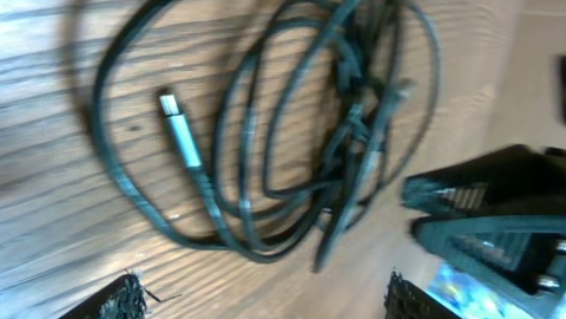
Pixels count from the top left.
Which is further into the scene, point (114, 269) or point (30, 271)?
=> Point (114, 269)
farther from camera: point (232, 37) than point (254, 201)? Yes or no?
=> No
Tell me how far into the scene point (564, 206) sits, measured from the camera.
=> 17.8 centimetres
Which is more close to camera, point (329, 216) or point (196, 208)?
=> Point (196, 208)
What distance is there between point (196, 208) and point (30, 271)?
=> 6.5 centimetres
